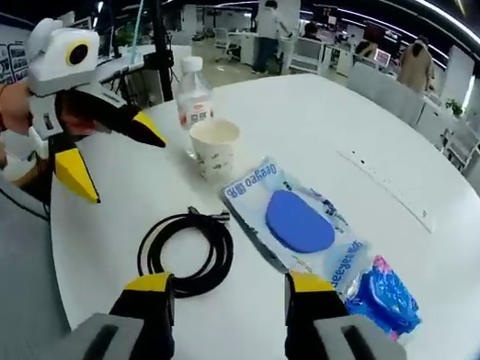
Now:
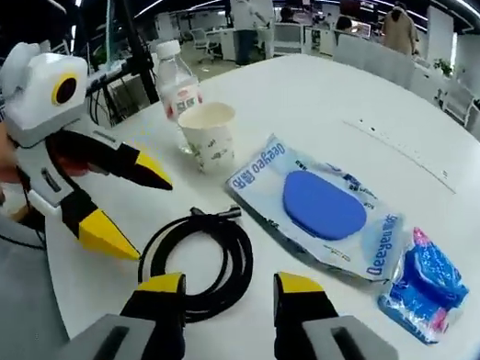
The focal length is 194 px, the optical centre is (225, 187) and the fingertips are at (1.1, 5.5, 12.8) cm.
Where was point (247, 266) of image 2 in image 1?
[228, 260]
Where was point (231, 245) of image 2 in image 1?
[217, 242]
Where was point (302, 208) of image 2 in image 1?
[280, 222]
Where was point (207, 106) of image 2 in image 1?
[217, 122]
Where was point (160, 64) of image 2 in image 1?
[182, 77]
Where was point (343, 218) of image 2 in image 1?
[313, 236]
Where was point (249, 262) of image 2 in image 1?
[230, 257]
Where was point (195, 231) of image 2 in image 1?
[189, 227]
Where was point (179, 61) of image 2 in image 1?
[200, 76]
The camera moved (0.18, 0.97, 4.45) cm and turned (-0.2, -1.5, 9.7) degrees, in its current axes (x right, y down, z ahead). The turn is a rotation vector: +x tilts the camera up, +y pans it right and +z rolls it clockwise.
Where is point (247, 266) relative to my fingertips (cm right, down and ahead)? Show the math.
Match in image 1: (228, 260)
Lens distortion: small
Corrected for the turn = (228, 260) rotated by (0.2, 1.5, -9.7) degrees = (245, 257)
Disparity in y = 257 − 266 = -9 px, too small to triangulate
Depth by eye ≈ 16.3 cm
Right of the camera ≈ 2.0 cm
Down from the camera ≈ 7.1 cm
Offset = (right, down, depth) − fingertips = (2.0, 7.1, 16.3) − (1.1, 5.5, 12.8) = (0.9, 1.6, 3.5) cm
Between the fingers? no
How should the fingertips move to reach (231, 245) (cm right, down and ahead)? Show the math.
Match in image 1: (217, 242)
Lens distortion: small
Corrected for the turn = (217, 242) rotated by (0.2, 1.5, -9.7) degrees = (231, 241)
Disparity in y = 241 − 245 = -4 px, too small to triangulate
Depth by eye ≈ 18.4 cm
Right of the camera ≈ 0.5 cm
Down from the camera ≈ 5.7 cm
Offset = (right, down, depth) − fingertips = (0.5, 5.7, 18.4) − (1.1, 5.5, 12.8) = (-0.6, 0.2, 5.6) cm
Between the fingers? no
